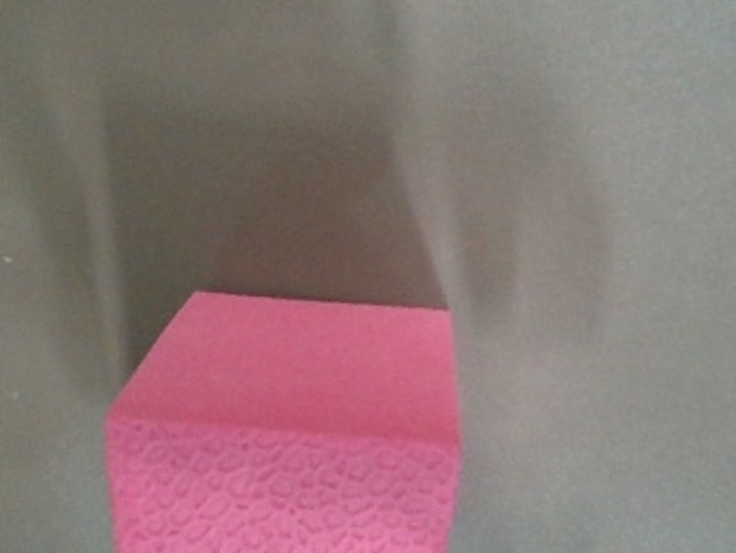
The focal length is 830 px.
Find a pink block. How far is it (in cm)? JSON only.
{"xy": [284, 443], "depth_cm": 13.0}
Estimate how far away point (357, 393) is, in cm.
14.3
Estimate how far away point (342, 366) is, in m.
0.15
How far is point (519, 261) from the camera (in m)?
0.18
